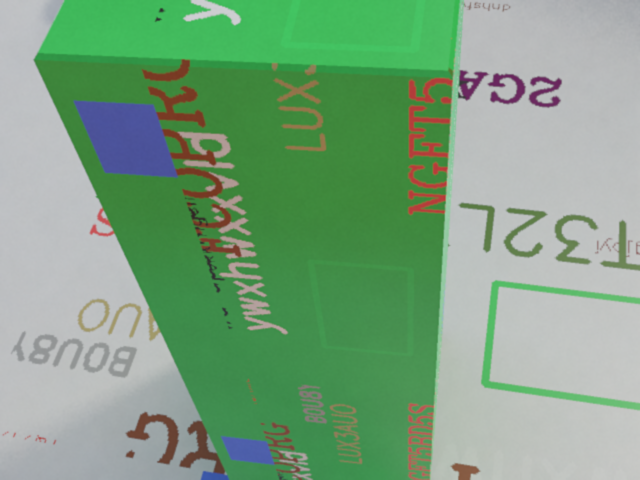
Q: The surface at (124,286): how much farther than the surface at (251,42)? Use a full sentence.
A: The depth of the surface at (124,286) minus the depth of the surface at (251,42) comes out to 21.8 cm.
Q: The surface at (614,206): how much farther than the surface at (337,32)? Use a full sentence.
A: The depth of the surface at (614,206) minus the depth of the surface at (337,32) comes out to 22.2 cm.
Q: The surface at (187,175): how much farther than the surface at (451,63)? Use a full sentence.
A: The depth of the surface at (187,175) minus the depth of the surface at (451,63) comes out to 2.8 cm.
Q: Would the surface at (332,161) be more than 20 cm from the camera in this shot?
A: no
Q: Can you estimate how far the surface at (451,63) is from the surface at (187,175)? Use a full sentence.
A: As the crow flies, the surface at (187,175) to the surface at (451,63) is 5.5 cm.
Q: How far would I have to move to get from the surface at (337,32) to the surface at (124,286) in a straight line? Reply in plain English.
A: Straight-line distance, the surface at (337,32) to the surface at (124,286): 24.0 cm.
